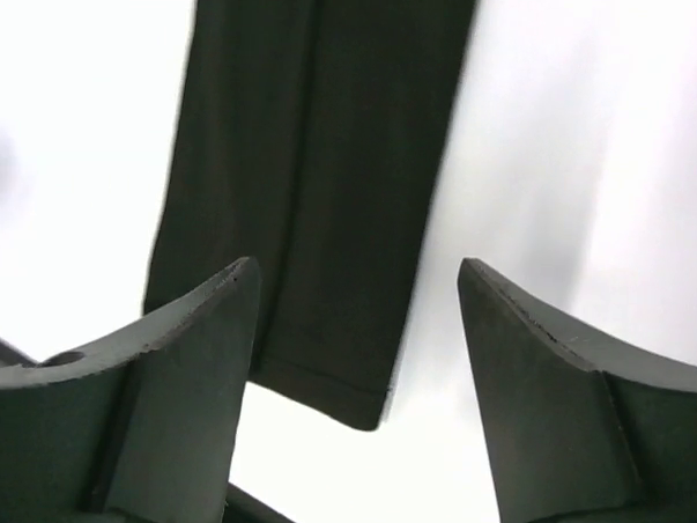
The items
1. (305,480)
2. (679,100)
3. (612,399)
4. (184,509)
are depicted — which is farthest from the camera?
(305,480)

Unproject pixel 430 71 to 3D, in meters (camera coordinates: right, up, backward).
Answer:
(0.044, 0.102, -0.242)

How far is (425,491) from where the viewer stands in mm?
224

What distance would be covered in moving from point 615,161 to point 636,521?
7.25 inches

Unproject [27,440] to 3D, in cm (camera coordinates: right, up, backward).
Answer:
(-3.6, -2.0, -5.0)

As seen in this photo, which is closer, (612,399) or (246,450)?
(612,399)

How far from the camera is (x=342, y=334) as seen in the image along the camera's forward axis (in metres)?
0.250

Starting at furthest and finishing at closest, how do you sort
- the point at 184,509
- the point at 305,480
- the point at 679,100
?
1. the point at 305,480
2. the point at 679,100
3. the point at 184,509

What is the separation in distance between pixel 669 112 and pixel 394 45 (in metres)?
0.140

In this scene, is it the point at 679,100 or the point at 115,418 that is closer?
the point at 115,418

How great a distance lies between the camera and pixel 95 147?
37.2 cm

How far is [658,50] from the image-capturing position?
20.1cm

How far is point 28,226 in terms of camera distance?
15.87 inches

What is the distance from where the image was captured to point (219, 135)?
12.06 inches

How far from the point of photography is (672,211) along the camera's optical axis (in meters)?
0.191

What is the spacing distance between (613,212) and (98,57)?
40.8 centimetres

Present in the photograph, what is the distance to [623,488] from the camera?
0.196 feet

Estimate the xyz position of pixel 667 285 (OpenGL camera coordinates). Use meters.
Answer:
(0.136, -0.010, -0.188)

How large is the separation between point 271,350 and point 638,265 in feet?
0.644

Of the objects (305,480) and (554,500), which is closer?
(554,500)

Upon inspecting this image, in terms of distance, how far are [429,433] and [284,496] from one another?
9.8cm

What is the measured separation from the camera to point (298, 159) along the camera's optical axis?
275mm
